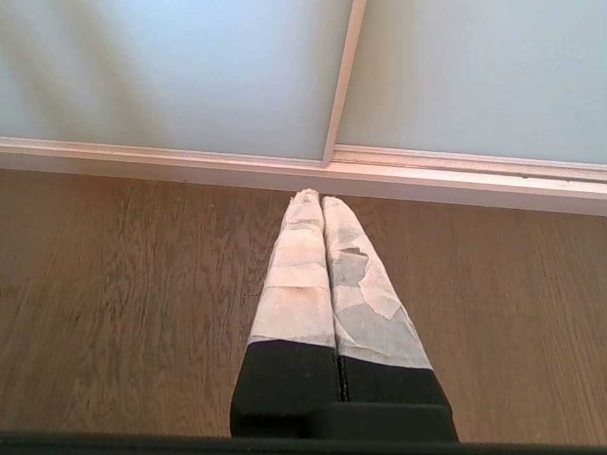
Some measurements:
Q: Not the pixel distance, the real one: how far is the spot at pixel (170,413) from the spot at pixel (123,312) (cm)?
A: About 19.2 centimetres apart.
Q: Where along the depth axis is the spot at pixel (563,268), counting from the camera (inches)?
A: Approximately 32.7 inches.
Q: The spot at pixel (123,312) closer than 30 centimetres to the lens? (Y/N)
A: N
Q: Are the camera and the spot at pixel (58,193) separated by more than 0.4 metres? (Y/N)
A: Y
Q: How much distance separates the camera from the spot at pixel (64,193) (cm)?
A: 79.3 centimetres from the camera.
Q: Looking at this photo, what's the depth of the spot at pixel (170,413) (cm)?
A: Estimated at 64.1 centimetres.
